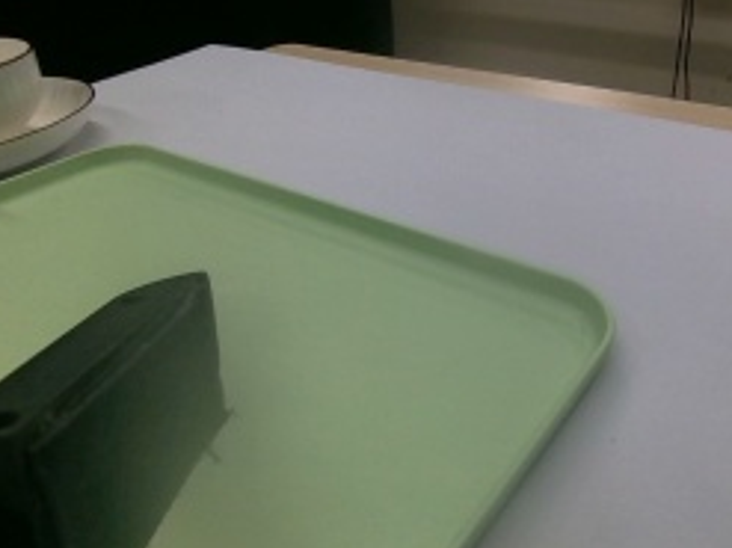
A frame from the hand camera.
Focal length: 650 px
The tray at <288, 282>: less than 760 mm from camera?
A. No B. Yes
B.
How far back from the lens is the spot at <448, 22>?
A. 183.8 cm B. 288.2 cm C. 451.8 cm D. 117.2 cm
A.
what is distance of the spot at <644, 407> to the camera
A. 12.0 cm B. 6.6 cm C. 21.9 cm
C.
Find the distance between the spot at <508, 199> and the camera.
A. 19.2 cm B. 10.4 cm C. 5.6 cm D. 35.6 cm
D.
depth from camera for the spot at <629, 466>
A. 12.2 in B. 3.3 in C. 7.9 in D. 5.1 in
C.
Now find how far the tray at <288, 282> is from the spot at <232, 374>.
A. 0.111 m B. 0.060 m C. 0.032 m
B.
